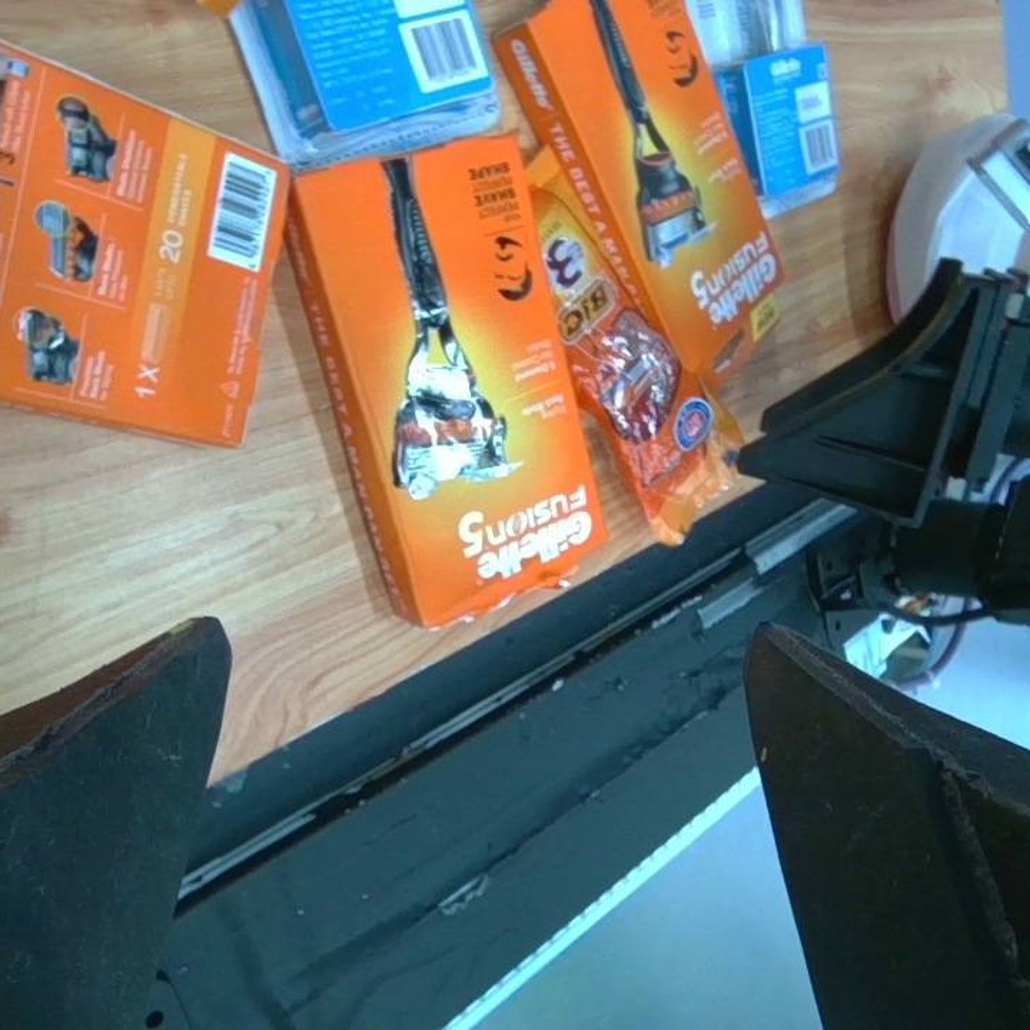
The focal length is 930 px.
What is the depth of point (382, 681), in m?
0.382
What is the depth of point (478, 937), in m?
0.415
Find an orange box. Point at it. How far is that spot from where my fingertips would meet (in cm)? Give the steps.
Where the fingertips would meet: pixel (485, 642), depth ≈ 14.9 cm
Orange box: pixel (415, 252), depth ≈ 34.8 cm
Forward = object depth - fingertip depth = 34.8 - 14.9 = 19.9 cm
Right of the fingertips ≈ -2.7 cm
Down from the fingertips ≈ -12.1 cm
Straight-line distance = √(forward² + right² + down²) = √(19.9² + (-2.7)² + (-12.1)²) = 23.4 cm
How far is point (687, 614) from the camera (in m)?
0.498
